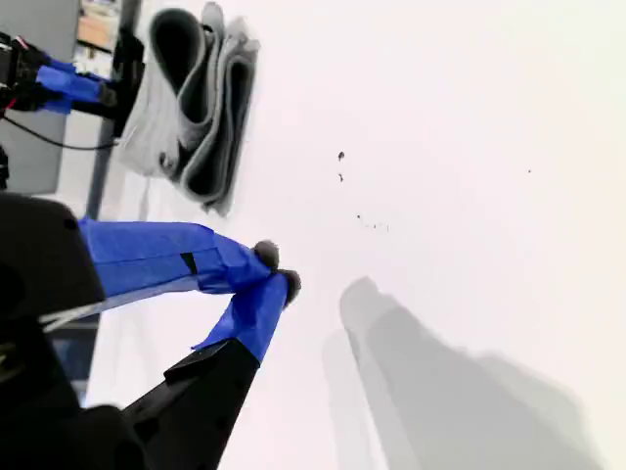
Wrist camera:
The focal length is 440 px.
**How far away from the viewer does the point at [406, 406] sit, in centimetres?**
12.9cm.

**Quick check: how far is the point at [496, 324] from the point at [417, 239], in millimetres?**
32mm.

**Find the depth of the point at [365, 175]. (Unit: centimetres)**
14.9cm.

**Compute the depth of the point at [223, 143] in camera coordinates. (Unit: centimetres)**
26.2cm.

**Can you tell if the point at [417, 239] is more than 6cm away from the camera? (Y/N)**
Y.

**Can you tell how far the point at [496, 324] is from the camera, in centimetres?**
10.8cm.

